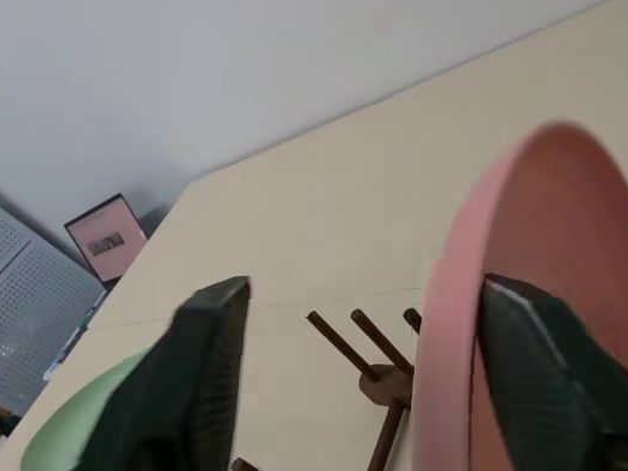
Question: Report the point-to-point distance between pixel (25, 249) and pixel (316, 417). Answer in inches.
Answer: I'd say 49.4 in.

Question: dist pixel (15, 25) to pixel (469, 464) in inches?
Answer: roughly 40.0 in

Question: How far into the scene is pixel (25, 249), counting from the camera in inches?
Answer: Estimated at 51.5 in.

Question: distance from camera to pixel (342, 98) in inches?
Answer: 28.6 in, roughly.

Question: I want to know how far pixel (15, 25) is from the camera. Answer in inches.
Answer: Looks like 32.7 in.

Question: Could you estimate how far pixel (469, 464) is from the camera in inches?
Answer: It's 3.3 in away.

